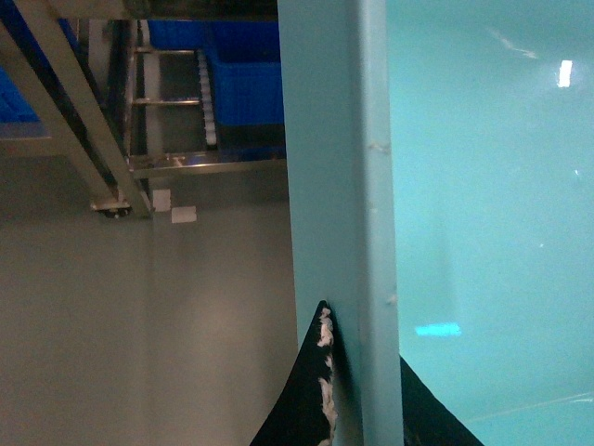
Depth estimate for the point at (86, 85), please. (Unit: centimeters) 53.2 cm
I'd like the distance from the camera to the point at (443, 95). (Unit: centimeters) 17.1 cm
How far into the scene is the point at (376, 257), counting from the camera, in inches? 2.4 in
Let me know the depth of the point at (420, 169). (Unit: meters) 0.171 m
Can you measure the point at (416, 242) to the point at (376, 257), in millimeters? 115 mm
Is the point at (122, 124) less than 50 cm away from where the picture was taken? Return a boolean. False
